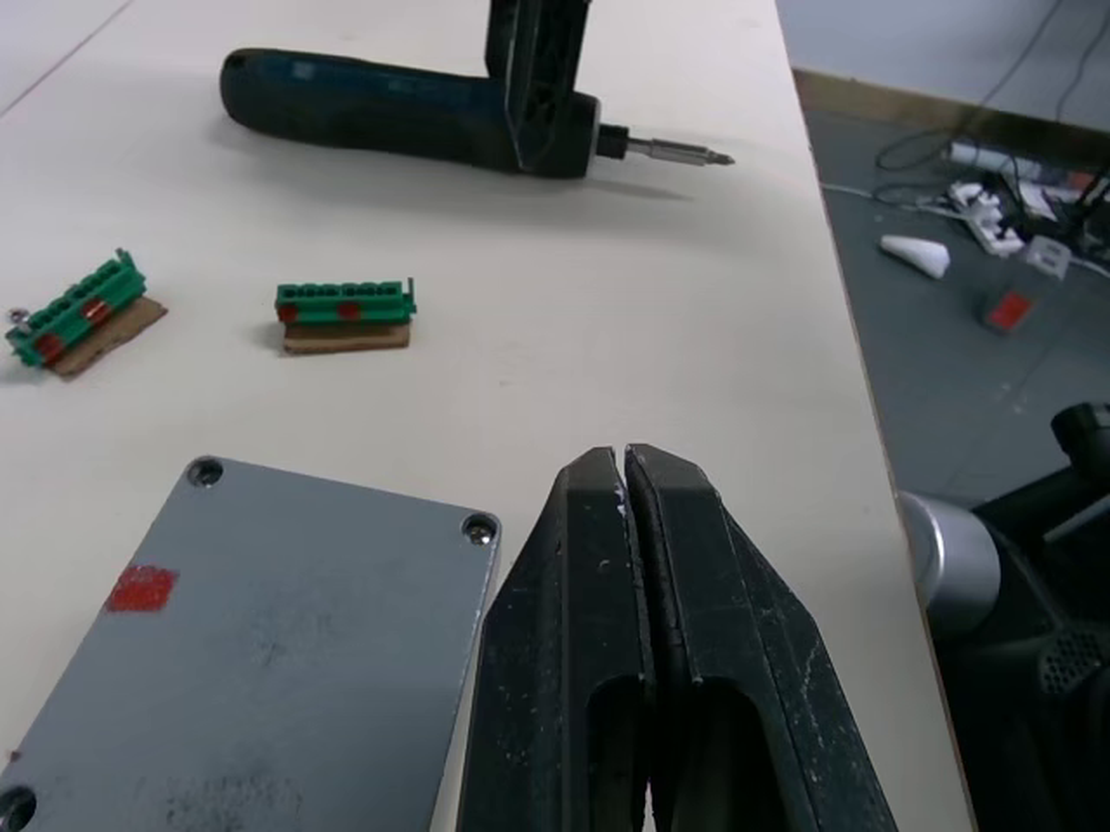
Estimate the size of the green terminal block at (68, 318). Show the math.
Real size ≈ 4.4 cm
Opposite edges: (20, 355), (135, 269)
Size in the image = √((135 - 20)² + (355 - 269)²) = 144 px
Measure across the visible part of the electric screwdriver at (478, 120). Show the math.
Real size ≈ 22.4 cm
Opposite edges: (221, 84), (729, 157)
Size in the image = √((729 - 221)² + (157 - 84)²) = 513 px
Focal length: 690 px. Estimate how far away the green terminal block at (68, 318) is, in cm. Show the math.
Depth = focal length × real size / size in the image = 690 × 4.4 / 144 = 21.1 cm
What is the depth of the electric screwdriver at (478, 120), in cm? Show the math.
Depth = focal length × real size / size in the image = 690 × 22.4 / 513 = 30.1 cm
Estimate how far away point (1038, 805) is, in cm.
25.8
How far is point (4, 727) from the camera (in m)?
0.156
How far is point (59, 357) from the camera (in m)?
0.221
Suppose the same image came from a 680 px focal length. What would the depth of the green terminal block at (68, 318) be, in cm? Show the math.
Depth = focal length × real size / size in the image = 680 × 4.4 / 144 = 20.8 cm
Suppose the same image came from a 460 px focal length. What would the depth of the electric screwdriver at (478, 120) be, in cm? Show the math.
Depth = focal length × real size / size in the image = 460 × 22.4 / 513 = 20.1 cm
